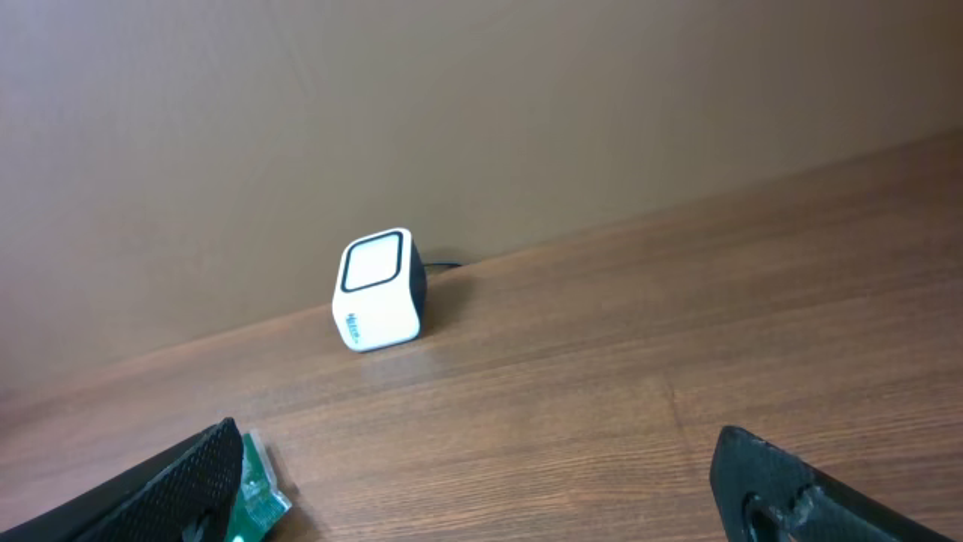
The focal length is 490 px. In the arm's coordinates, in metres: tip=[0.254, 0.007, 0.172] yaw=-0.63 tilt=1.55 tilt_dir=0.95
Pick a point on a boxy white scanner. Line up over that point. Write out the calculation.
Boxy white scanner: at (382, 283)
Where the gripper would land: below the image
Offset right in the image ≈ -0.146 m
Offset up in the image ≈ 0.381 m
Image right, in the arm's axes = (cos(yaw), sin(yaw)) = (cos(-0.63), sin(-0.63)) = (0.808, -0.589)
Image up, in the arm's axes = (-sin(yaw), cos(yaw)) = (0.589, 0.808)
Move = offset right × image right + offset up × image up = -0.146 × (0.808, -0.589) + 0.381 × (0.589, 0.808) = (0.106, 0.394) m
Target = tip + move = (0.254, 0.007) + (0.106, 0.394) = (0.360, 0.401) m
Distance to move = √(0.106² + 0.394²) = 0.408 m
Lined up before the move (within 0.02 m)? 0.408 ≥ 0.02, so no
